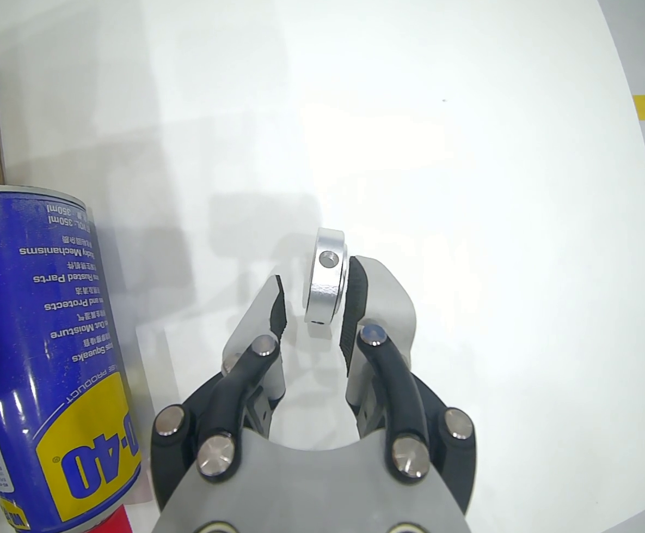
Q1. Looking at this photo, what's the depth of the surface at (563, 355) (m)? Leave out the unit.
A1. 0.171

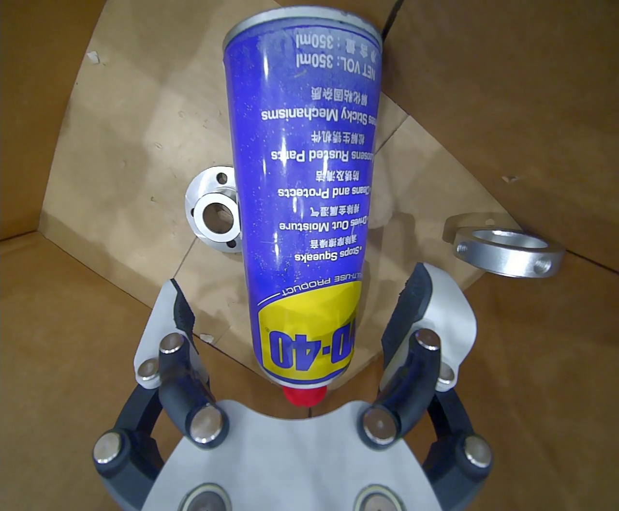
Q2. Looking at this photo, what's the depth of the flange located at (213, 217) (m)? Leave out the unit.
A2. 0.152

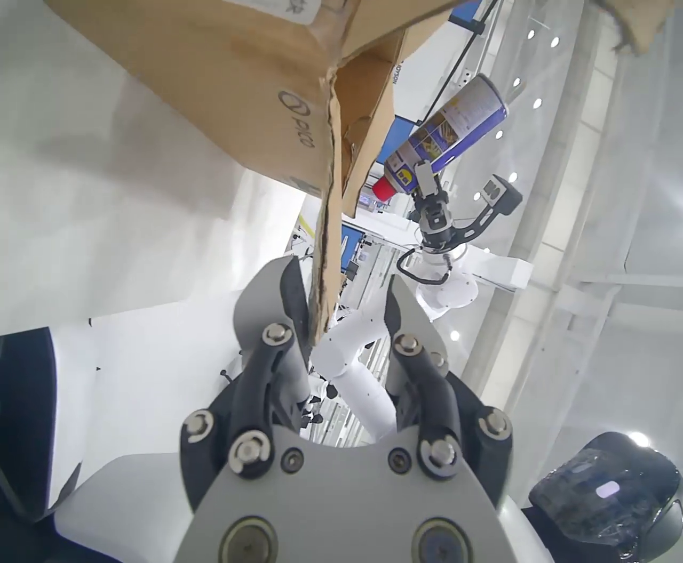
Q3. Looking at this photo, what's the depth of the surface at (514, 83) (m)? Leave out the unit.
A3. 5.158

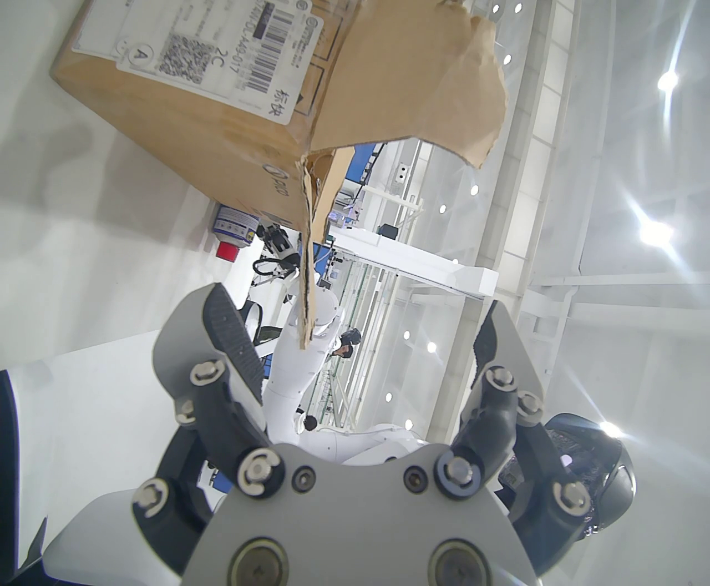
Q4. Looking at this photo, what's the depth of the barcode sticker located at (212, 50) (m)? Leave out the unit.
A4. 0.141

